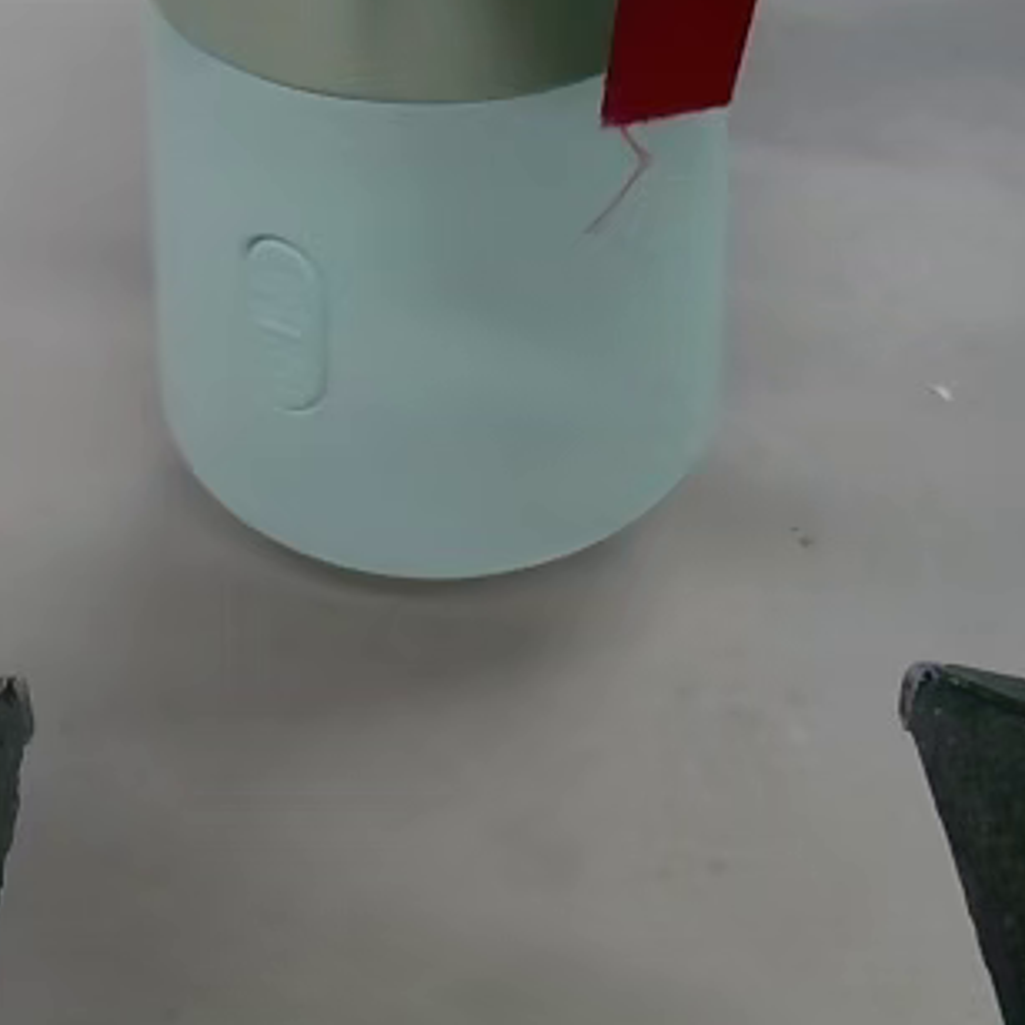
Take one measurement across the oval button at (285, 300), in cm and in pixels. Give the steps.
Physical size ~ 2.1 cm
Edge pixels: (285, 242), (285, 408)
Size in pixels = 408 - 242 = 166 px
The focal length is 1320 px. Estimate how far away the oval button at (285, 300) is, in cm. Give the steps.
Distance = focal length * physical size / size in pixels = 1320 * 2.1 / 166 = 16.7 cm
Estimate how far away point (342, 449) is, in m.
0.163
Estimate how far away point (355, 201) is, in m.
0.143
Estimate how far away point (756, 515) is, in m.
0.198
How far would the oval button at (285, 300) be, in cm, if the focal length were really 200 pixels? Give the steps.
Distance = focal length * physical size / size in pixels = 200 * 2.1 / 166 = 2.5 cm
